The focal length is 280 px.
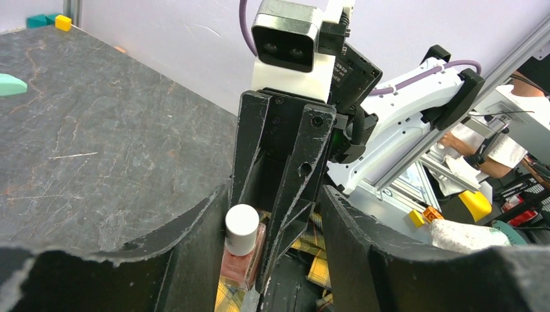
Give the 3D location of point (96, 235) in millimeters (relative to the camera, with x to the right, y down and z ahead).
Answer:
(-270, 116, 409)

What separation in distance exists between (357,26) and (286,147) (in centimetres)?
57.8

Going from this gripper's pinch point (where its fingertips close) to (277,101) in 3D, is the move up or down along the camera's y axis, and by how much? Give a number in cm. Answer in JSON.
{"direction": "up", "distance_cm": 5.9}

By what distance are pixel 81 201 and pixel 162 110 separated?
301mm

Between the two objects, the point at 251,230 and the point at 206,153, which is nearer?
the point at 251,230

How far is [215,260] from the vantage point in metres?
0.106

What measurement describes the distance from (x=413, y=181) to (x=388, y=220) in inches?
14.02

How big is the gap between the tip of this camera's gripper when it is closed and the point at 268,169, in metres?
0.073

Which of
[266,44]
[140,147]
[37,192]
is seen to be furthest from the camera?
[140,147]

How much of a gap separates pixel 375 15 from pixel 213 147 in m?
0.491

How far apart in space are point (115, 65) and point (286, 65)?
67.7 centimetres

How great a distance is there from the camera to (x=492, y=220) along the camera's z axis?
2890 millimetres

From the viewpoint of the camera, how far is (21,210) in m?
0.386

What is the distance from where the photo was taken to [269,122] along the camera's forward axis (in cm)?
20.9

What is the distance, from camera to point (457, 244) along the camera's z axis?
0.720 metres

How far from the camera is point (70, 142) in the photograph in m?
0.495

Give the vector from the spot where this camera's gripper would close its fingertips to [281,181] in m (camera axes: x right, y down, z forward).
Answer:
(0.003, -0.002, 0.039)

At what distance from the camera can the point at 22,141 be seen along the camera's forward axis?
17.90 inches

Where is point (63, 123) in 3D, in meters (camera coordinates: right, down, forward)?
(-0.400, -0.061, 0.515)

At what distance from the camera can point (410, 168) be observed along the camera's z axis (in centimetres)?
116.8

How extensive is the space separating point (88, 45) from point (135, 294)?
860mm

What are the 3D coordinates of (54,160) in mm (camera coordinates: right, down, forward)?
(-371, 7, 457)

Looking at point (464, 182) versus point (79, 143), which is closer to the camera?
point (79, 143)

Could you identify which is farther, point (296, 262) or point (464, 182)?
point (464, 182)

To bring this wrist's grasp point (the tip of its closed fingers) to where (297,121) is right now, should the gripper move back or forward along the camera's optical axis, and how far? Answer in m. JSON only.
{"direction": "forward", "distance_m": 0.055}

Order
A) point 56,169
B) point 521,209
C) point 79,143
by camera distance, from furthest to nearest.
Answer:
point 521,209 > point 79,143 > point 56,169

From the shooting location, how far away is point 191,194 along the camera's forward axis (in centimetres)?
54.5
